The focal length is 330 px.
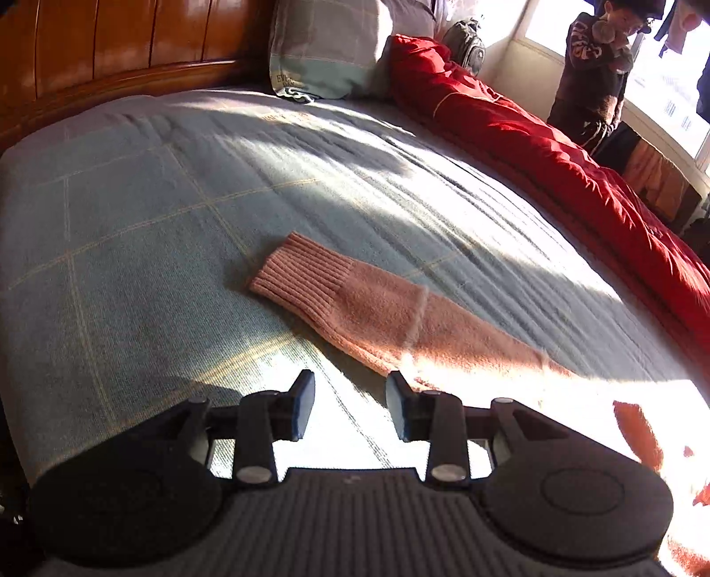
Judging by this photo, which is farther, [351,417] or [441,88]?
[441,88]

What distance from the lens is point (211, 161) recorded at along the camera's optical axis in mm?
339

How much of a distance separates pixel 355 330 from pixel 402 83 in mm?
795

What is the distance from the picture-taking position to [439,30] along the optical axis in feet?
3.077

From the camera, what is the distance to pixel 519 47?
1569mm

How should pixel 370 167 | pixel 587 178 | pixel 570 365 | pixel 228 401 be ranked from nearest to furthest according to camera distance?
pixel 228 401 → pixel 570 365 → pixel 370 167 → pixel 587 178

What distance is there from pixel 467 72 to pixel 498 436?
4.035ft

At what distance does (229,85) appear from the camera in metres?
0.615

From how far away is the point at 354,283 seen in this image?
0.856ft

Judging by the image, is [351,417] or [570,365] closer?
[351,417]

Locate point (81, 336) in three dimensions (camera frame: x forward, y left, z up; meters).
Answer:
(0.165, 0.179, -0.025)

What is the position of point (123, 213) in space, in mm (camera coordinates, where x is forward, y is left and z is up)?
(247, 210, 79)

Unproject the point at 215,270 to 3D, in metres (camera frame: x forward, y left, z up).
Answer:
(0.236, 0.102, 0.022)

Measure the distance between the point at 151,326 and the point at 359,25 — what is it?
805 millimetres

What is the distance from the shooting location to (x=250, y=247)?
0.263 meters

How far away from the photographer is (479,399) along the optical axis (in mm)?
224

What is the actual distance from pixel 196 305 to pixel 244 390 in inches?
2.80

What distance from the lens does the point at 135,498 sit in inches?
1.78

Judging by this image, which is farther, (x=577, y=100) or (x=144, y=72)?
(x=577, y=100)

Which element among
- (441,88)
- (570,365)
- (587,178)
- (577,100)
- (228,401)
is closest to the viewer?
(228,401)

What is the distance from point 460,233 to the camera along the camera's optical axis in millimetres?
394

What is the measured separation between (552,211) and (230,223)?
64.1 centimetres

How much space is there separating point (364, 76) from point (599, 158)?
4.276 ft
